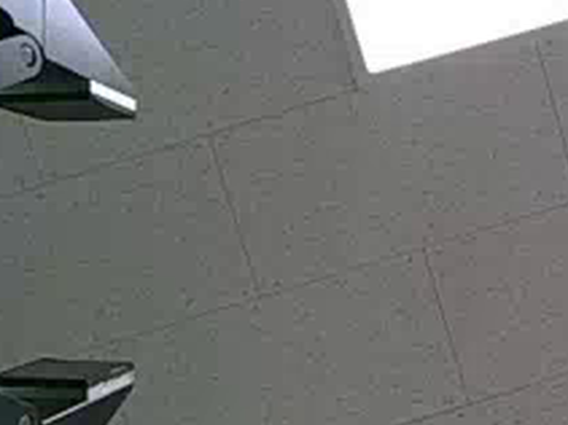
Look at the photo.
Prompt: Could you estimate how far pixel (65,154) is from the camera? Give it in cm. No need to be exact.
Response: 107 cm

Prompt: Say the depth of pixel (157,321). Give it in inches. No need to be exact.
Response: 42 in

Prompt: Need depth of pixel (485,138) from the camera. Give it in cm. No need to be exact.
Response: 98 cm

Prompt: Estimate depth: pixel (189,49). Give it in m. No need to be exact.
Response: 1.04 m

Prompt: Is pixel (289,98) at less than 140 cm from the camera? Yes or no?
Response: yes

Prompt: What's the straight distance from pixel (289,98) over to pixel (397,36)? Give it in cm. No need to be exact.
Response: 22 cm

